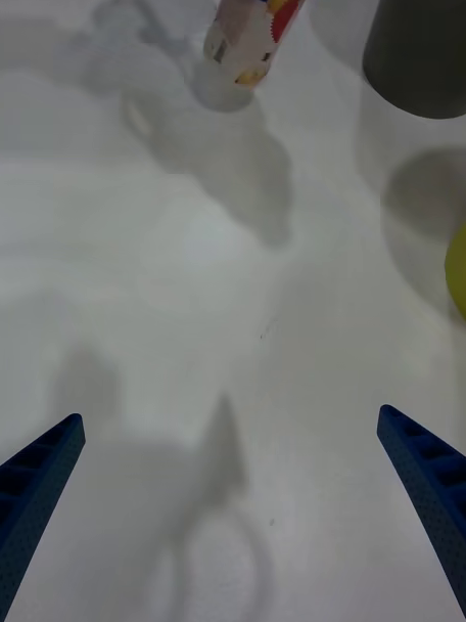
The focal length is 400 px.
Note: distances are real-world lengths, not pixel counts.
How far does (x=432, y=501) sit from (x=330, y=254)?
1.038 feet

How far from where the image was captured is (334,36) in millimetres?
541

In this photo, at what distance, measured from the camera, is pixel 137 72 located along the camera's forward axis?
44.3cm

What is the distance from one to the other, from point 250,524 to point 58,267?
0.849 feet

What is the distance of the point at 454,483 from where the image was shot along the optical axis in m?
0.109

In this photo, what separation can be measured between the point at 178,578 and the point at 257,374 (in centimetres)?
15.5

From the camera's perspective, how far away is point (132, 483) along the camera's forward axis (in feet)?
0.942

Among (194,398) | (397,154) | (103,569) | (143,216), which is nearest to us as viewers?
(103,569)

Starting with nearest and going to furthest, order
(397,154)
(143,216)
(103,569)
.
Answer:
(103,569)
(143,216)
(397,154)

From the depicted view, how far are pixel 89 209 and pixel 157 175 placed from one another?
0.077 m

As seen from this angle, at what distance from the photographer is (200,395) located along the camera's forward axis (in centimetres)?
32.2

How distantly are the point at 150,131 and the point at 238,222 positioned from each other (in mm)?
138

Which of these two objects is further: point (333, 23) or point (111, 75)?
point (333, 23)

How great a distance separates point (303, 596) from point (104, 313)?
0.846 ft

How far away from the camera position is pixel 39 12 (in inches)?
17.72

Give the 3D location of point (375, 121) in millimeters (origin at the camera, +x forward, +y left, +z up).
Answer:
(490, -175, 233)

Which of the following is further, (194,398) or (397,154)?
(397,154)

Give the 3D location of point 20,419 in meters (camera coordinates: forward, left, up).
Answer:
(0.295, 0.157, -0.081)

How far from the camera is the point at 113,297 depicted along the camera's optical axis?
343 millimetres

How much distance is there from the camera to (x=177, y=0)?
0.496m

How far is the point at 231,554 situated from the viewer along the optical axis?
281 millimetres

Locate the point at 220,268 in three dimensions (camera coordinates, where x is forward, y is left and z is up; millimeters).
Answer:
(371, 12, 39)

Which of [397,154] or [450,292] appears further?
[397,154]
